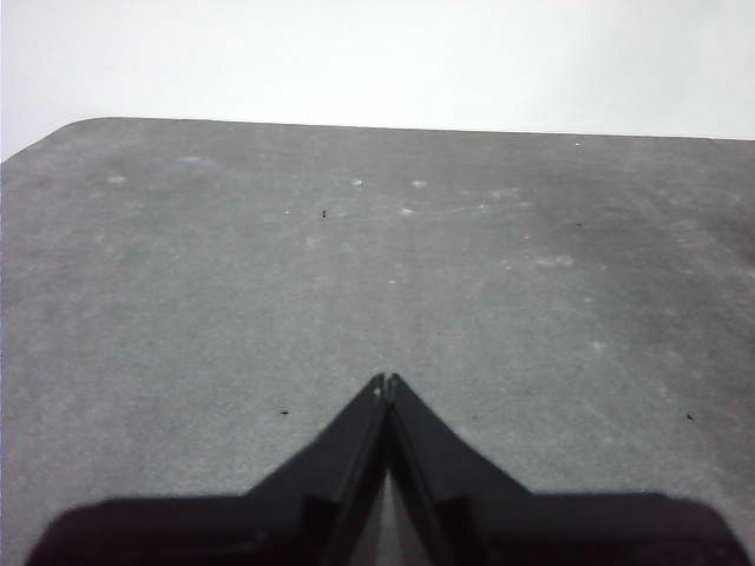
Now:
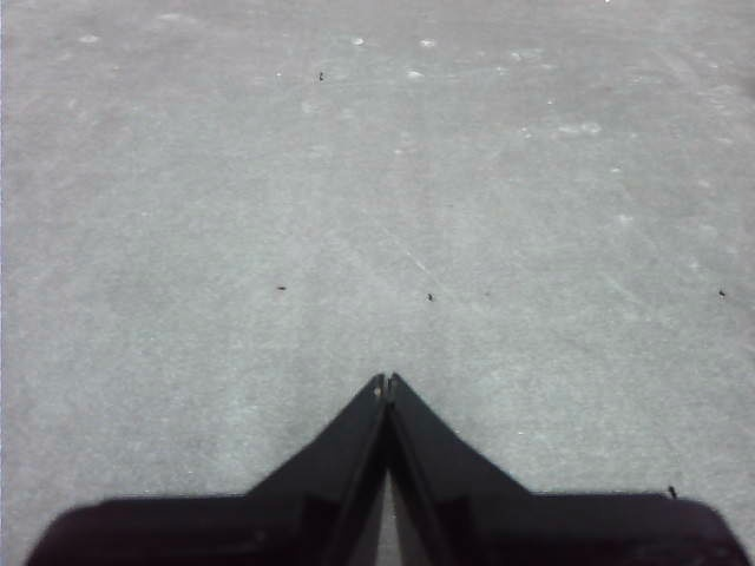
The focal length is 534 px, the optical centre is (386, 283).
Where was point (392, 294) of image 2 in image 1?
hidden
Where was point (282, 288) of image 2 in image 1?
[285, 412]
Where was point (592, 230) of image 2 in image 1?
[569, 356]
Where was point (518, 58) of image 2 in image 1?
[498, 197]
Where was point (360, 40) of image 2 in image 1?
[359, 181]
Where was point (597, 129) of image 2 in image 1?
[570, 261]
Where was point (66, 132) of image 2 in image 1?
[94, 266]
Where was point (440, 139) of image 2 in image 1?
[430, 271]
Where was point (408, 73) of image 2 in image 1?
[401, 211]
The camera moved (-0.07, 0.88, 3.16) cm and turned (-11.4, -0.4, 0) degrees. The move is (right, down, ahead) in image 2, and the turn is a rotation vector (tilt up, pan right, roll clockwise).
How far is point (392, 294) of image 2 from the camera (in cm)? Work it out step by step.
Match in image 1: hidden, so can't triangulate
Depth by eye ≈ 26.5 cm
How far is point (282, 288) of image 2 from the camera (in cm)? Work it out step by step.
Match in image 1: (285, 412)
Lens distortion: small
With the camera's turn undone = (285, 412) rotated by (11.4, 0.4, 0) degrees = (292, 303)
Disparity in y = 303 - 288 = 15 px
Pixels from centre = 303 - 283 = 20 px
Depth = (focal length · move down - pixels from centre · move ahead) / disparity = (534 · 0.88 - 20 · 3.16) / 15 = (469.92 - 63.2) / 15 = 406.72 / 15 = 27.1 cm
